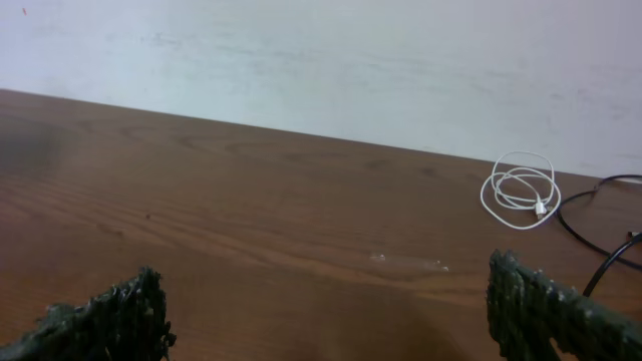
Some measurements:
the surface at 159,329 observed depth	8.8 cm
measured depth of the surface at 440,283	32.9 cm
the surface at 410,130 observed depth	59.5 cm
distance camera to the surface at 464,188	49.9 cm
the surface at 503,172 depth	55.2 cm
